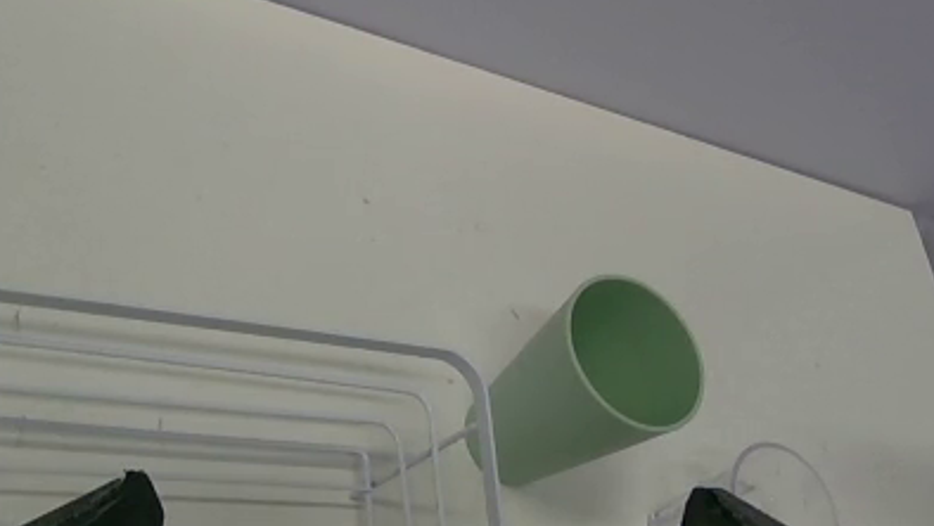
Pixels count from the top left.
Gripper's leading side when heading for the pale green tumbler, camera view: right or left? right
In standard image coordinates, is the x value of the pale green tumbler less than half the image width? no
